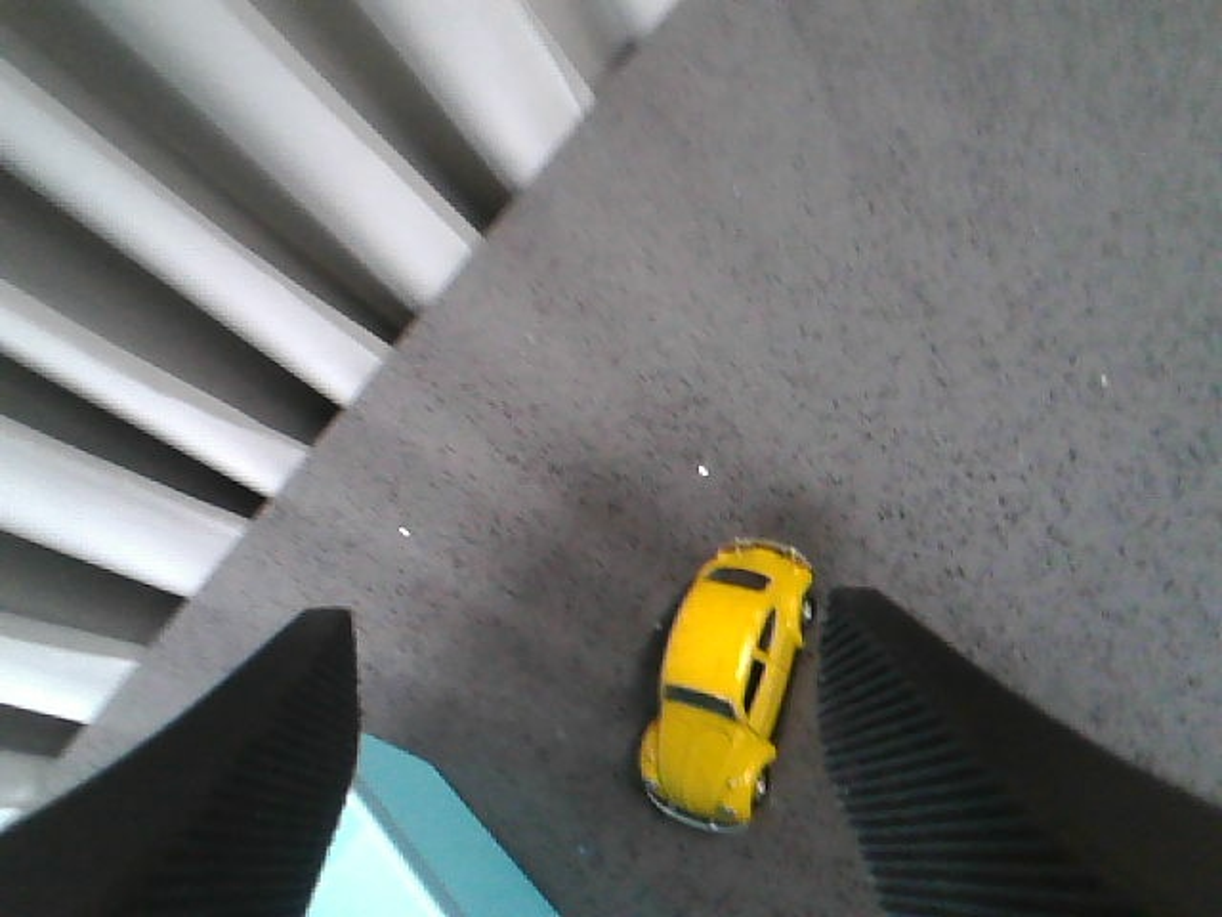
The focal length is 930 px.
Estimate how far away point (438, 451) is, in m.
0.557
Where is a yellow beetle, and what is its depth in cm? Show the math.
Position in the image: (749, 602)
Edge pixels: (688, 824), (763, 542)
Span in pixels = sqrt((763 - 688)**2 + (824 - 542)**2) = 292 px
Real span ~ 11.9 cm
Distance from the camera = focal length * real span / span in pixels = 930 * 11.9 / 292 = 37.9 cm
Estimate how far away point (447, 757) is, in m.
0.456
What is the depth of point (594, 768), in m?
0.417
